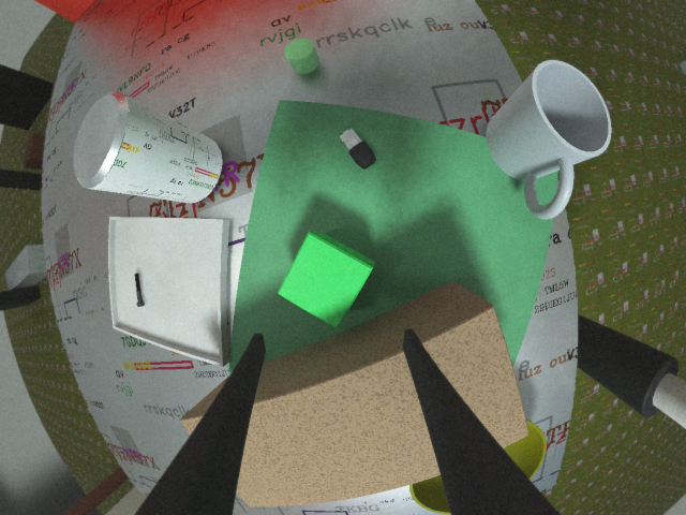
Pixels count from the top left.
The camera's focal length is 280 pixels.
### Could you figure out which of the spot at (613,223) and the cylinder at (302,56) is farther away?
The spot at (613,223)

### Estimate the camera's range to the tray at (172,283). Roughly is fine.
Roughly 24 cm

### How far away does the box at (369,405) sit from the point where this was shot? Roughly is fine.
Roughly 13 cm

